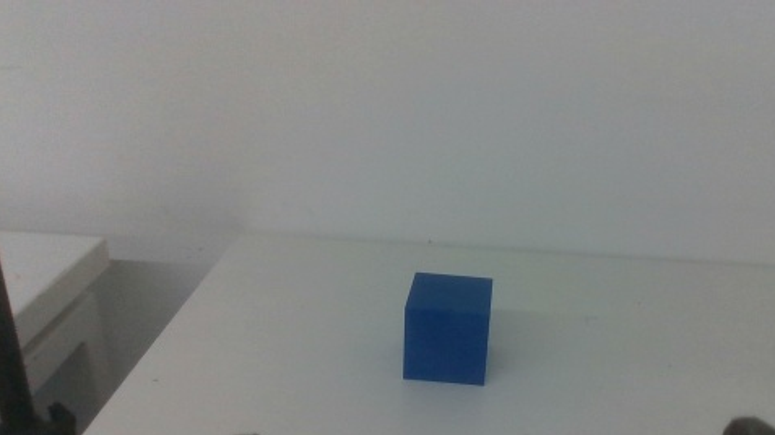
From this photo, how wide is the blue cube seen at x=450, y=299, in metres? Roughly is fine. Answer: 0.05 metres
